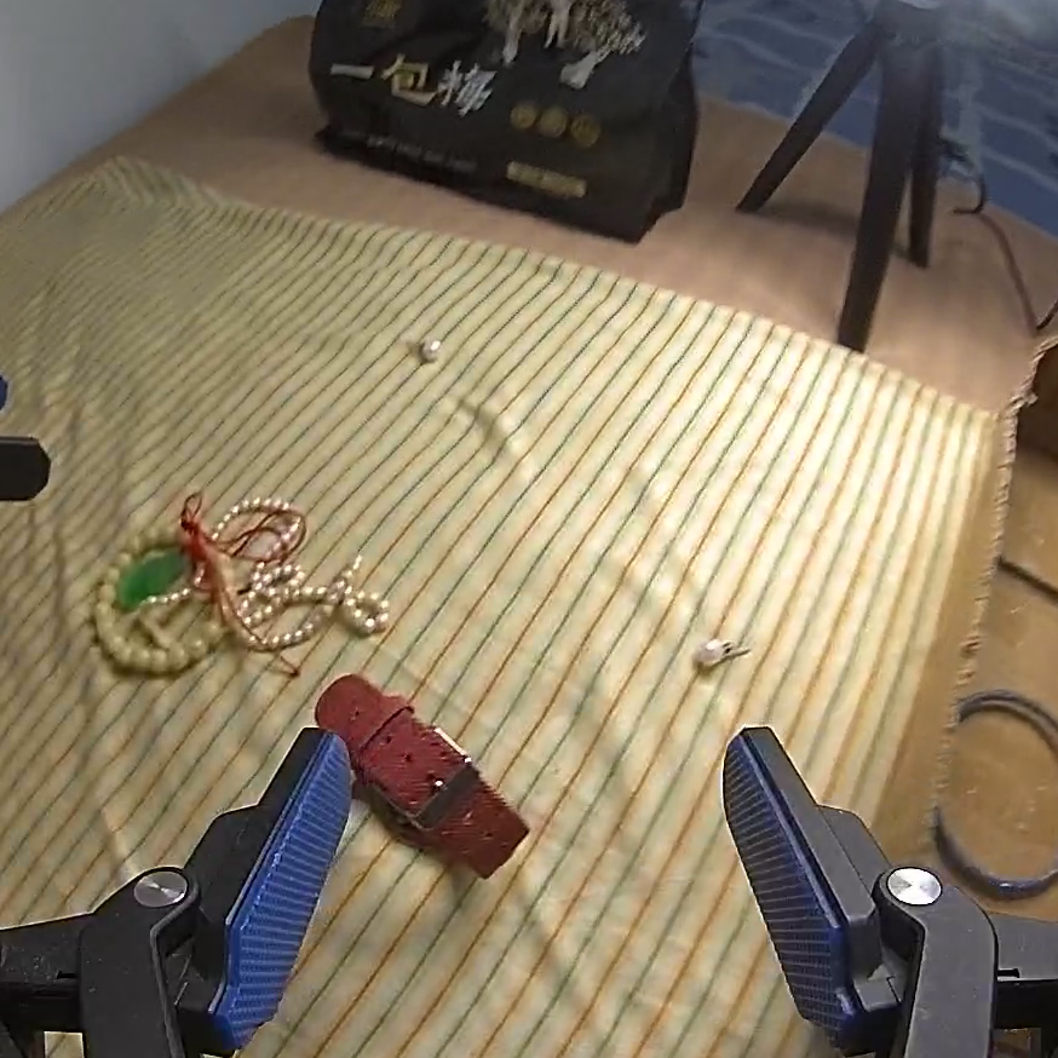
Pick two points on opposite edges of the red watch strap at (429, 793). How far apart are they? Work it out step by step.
Real span ≈ 6.3 cm
Endpoints: (329, 685), (498, 868)
Span in pixels = √((498 - 329)² + (868 - 685)²) = 249 px
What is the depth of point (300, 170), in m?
0.408
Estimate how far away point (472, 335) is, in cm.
31.8
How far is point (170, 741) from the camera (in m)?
0.217
